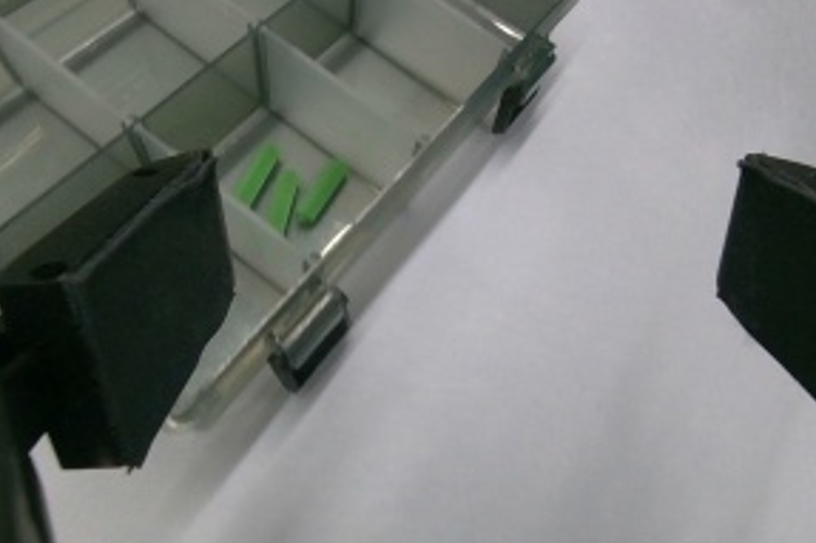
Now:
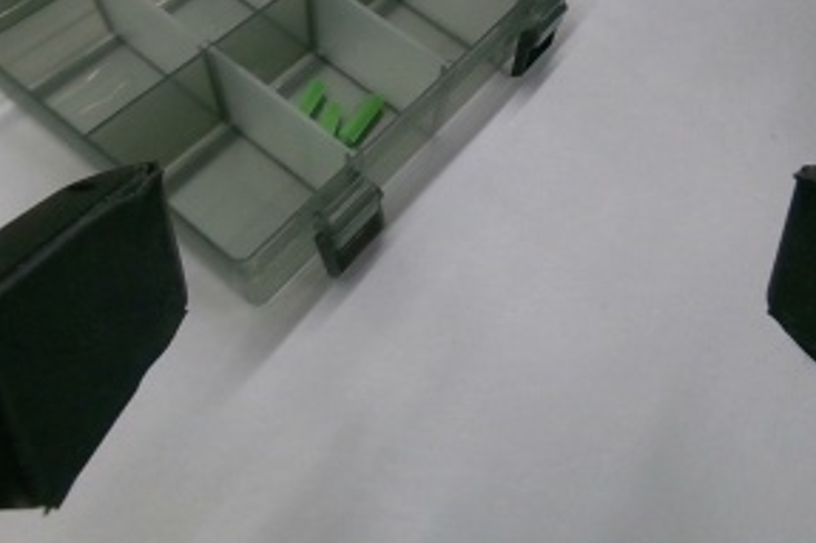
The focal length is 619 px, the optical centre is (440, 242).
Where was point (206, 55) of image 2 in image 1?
[129, 136]
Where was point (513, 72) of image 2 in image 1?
[494, 129]
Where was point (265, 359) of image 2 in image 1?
[211, 496]
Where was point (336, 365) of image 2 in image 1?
[296, 499]
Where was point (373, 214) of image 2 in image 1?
[337, 322]
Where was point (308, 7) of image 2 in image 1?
[257, 60]
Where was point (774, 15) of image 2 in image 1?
[771, 54]
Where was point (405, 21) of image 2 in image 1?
[370, 67]
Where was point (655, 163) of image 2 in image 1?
[651, 231]
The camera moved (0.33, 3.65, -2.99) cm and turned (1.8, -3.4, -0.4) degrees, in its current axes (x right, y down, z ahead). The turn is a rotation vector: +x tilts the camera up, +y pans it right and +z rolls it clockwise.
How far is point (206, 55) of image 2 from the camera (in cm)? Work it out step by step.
Match in image 1: (129, 136)
Lens distortion: small
Corrected for the turn = (129, 136) rotated by (-1.8, 3.4, 0.4) degrees = (176, 157)
Parallax in y = 157 − 55 = 102 px
Pixels from centre = 157 − 242 = -85 px
Depth = (focal length × move down − pixels from centre × move ahead) / parallax = (619 × 3.65 − (-85) × (-2.99)) / 102 = (2259.35 − 254.15) / 102 = 2005.2 / 102 = 19.7 cm
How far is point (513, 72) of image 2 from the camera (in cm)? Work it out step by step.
Match in image 1: (494, 129)
Lens distortion: small
Corrected for the turn = (494, 129) rotated by (-1.8, 3.4, 0.4) degrees = (532, 149)
Parallax in y = 149 − 72 = 77 px
Pixels from centre = 149 − 242 = -93 px
Depth = (focal length × move down − pixels from centre × move ahead) / parallax = (619 × 3.65 − (-93) × (-2.99)) / 77 = (2259.35 − 278.07) / 77 = 1981.28 / 77 = 25.7 cm
